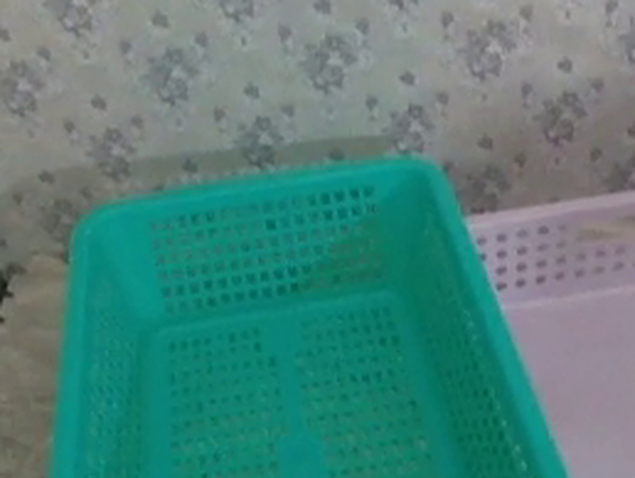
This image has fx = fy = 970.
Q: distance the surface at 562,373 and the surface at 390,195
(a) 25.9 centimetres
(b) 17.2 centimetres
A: b
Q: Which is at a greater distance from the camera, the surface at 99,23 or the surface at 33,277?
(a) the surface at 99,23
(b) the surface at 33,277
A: b
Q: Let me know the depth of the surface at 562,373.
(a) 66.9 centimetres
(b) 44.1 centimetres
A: a
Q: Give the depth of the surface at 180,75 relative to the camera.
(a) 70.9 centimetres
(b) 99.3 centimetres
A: a
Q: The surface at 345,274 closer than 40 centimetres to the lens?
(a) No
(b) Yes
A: a
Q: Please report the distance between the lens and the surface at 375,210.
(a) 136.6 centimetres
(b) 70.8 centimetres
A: b
